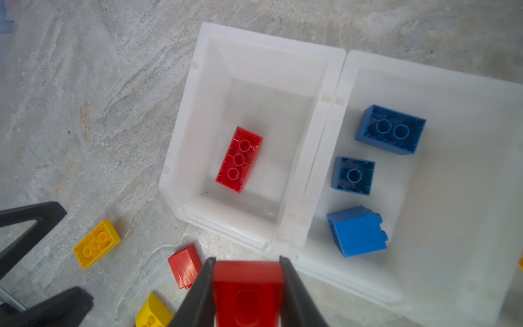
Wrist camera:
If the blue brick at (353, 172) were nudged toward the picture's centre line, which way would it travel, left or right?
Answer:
Left.
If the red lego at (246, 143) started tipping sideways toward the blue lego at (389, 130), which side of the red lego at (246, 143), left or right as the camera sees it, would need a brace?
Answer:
Right.
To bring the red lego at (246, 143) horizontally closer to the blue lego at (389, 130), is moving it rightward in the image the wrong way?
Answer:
No.
